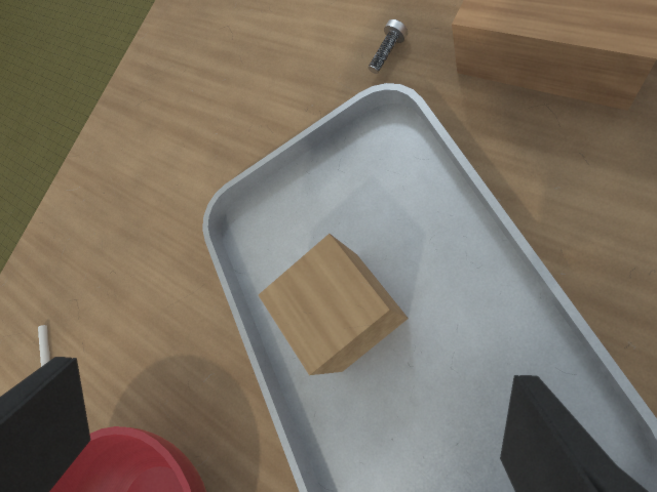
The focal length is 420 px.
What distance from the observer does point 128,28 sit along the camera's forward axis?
146.5 centimetres

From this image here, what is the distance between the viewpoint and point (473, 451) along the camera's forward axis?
0.151 metres

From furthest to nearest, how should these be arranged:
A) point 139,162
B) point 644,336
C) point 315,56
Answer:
1. point 139,162
2. point 315,56
3. point 644,336

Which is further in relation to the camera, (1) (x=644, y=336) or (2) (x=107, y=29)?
(2) (x=107, y=29)

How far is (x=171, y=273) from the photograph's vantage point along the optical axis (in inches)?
8.73

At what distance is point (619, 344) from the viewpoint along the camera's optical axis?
0.478 ft

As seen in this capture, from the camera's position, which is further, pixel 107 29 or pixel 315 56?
pixel 107 29

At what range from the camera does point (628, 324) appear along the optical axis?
14.6cm

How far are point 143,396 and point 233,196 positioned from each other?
0.361 feet

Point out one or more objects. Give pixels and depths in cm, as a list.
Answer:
- bolt (392, 38): 19.9 cm
- block (331, 308): 14.5 cm
- tray (448, 295): 16.7 cm

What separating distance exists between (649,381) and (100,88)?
66.27 inches

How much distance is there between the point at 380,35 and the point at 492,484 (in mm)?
203

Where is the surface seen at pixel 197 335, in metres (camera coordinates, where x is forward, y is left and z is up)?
(0.207, 0.065, -0.044)

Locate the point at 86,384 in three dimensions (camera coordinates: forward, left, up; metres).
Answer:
(0.224, 0.129, -0.074)

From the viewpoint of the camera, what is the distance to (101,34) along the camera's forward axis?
1513 mm

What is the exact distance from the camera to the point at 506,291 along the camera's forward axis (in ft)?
0.524

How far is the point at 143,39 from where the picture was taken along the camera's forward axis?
27.7 centimetres

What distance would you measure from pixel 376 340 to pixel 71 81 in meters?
1.758
